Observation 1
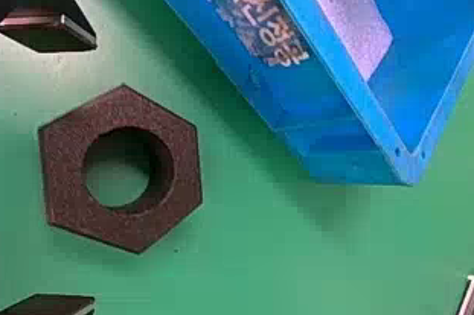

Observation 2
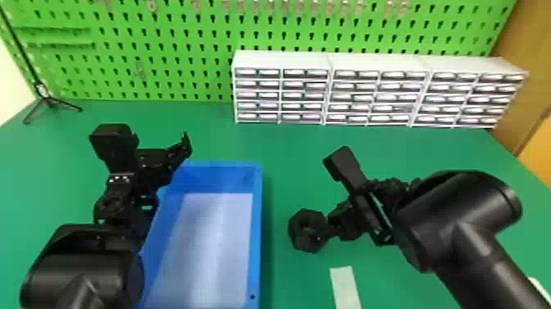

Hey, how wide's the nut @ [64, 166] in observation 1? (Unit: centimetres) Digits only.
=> 8.4
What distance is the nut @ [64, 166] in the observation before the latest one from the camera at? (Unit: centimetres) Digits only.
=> 16.6
